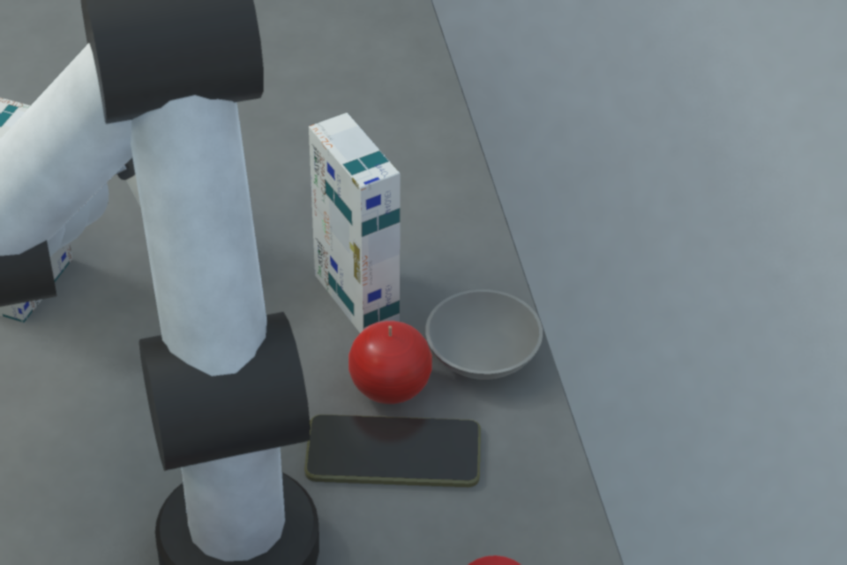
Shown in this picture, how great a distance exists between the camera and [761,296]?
103.89 inches

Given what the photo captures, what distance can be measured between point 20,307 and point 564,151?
1.35m

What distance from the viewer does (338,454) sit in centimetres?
155.0

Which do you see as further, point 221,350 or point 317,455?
point 317,455

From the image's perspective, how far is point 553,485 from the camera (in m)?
1.54

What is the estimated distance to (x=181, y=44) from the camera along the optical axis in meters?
1.21

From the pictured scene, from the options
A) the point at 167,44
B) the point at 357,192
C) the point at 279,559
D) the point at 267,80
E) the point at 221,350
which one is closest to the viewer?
the point at 167,44

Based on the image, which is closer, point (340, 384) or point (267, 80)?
point (340, 384)

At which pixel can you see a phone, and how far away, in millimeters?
[393, 450], 1553 millimeters

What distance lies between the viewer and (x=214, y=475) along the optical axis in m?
1.37

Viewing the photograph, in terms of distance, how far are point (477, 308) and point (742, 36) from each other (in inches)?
60.93

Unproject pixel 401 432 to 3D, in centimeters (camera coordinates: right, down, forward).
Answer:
(-1.9, 12.5, 156.7)

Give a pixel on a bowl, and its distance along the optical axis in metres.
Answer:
(483, 334), 1.656 metres

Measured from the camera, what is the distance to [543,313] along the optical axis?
2609 mm

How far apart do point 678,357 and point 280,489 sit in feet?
3.99

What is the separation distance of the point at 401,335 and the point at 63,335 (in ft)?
1.02

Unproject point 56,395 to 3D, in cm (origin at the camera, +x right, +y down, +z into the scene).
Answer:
(-31.5, 9.7, 160.4)

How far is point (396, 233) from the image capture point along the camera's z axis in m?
1.59

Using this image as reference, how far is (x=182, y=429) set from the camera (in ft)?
4.28
